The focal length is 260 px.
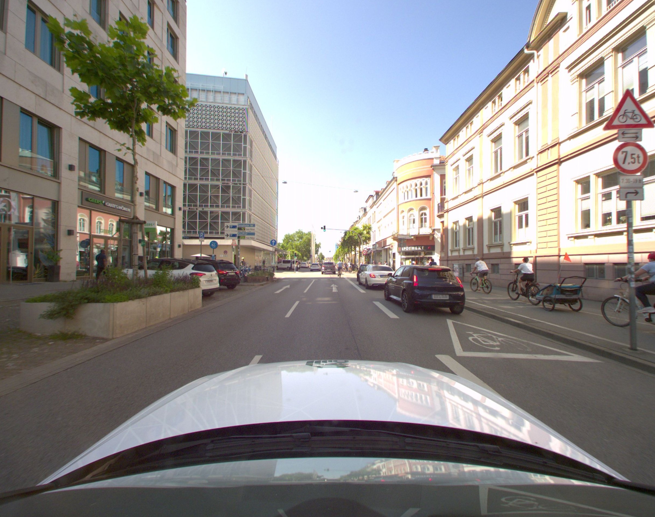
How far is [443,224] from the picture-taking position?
78.9 ft

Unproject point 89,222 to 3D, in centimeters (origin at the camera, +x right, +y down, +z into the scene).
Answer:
(-1342, -197, 1459)

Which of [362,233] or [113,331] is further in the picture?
[362,233]

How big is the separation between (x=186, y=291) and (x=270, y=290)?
653 centimetres

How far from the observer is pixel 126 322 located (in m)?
5.74

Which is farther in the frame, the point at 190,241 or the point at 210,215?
the point at 210,215

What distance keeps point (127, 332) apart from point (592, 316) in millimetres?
11705

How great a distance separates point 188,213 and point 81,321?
39859 mm

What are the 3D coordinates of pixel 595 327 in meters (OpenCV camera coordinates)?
(6.17, 1.57, 6.14)

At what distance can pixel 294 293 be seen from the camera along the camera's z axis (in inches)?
501

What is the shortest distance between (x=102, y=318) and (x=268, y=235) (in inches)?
2053

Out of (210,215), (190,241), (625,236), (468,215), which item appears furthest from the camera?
(210,215)

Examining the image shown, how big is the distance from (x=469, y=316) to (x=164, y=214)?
22.8 metres

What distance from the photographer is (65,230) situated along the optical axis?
43.1 ft

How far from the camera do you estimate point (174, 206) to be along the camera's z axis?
22704 millimetres

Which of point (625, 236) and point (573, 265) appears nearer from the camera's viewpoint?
point (625, 236)

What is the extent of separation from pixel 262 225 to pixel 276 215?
612 inches

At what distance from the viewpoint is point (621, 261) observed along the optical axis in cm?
927

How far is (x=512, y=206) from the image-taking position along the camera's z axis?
14.7 meters

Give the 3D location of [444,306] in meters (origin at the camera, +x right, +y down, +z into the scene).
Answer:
(3.57, 1.46, 8.10)

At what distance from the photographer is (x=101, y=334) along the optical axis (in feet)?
17.7

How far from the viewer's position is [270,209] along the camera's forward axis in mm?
58692

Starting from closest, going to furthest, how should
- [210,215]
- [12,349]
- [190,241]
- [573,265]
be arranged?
[12,349] → [573,265] → [190,241] → [210,215]
